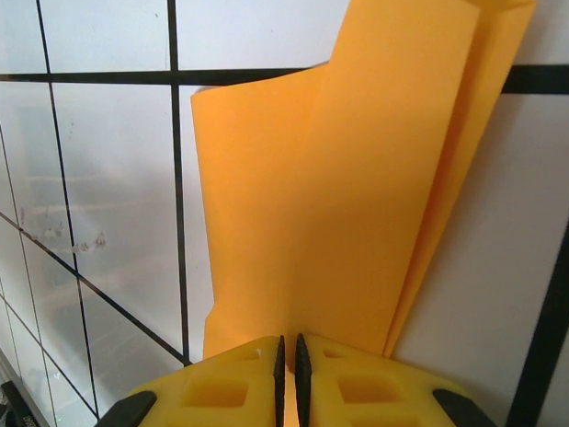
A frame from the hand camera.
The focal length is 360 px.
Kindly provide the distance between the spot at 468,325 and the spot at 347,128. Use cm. 4.3 centimeters
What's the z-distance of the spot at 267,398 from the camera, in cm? 6.2 centimeters
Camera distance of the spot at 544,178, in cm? 5.3 centimeters
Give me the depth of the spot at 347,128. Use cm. 7.1 centimeters
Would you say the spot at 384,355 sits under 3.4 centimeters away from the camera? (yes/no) no
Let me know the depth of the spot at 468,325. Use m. 0.065 meters
